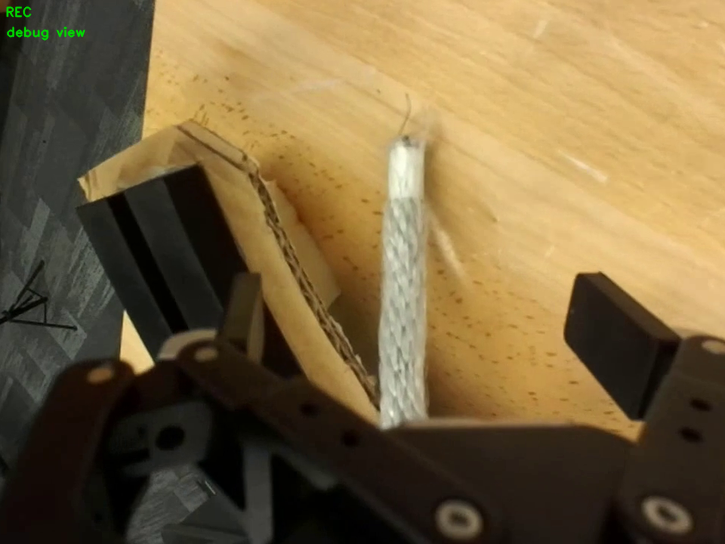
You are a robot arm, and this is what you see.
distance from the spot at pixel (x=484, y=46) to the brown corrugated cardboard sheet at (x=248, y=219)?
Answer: 10.3 cm
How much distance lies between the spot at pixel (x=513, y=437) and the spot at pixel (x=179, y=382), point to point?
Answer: 6.4 cm
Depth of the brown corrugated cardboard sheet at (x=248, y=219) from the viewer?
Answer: 20.8 cm
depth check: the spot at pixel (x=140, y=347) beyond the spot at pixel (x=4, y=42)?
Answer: no
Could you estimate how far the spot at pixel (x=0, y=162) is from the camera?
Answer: 188.9 cm
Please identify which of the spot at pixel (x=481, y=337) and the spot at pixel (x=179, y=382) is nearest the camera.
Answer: the spot at pixel (x=179, y=382)
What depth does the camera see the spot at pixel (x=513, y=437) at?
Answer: 9.4 cm
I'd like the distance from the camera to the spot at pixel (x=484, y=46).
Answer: 19.2 cm
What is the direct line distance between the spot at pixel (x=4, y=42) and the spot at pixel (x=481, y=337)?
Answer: 192.0 cm
